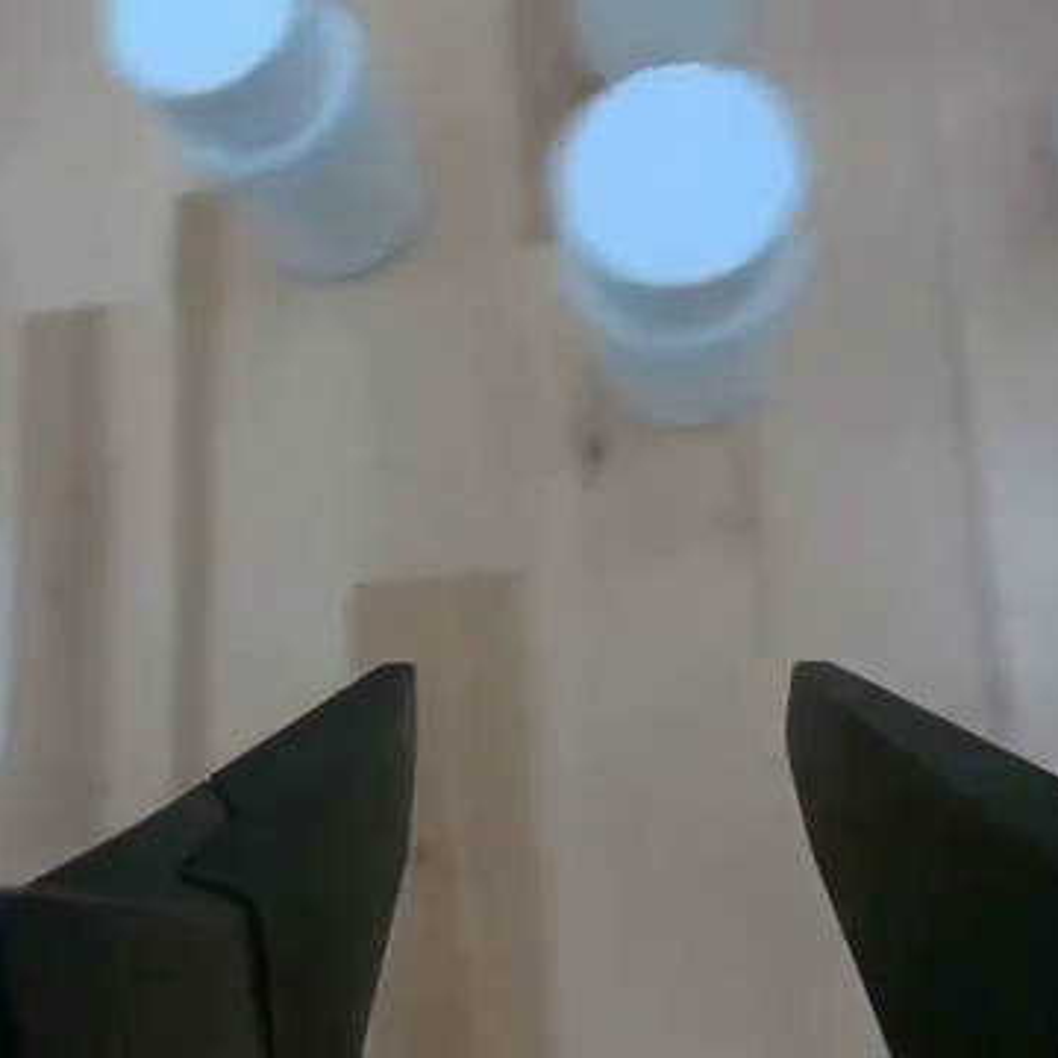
Suppose the frame gets spun around a half turn. Would the round cap located at (677, 166) then be to the right or left of the bottle located at (248, 69)?
left
If a robot mixed up left and right and fetched what it thought was the right one of the bottle located at (248, 69) and the round cap located at (677, 166) in this image, which would it bring, the round cap located at (677, 166) or the bottle located at (248, 69)?
the bottle
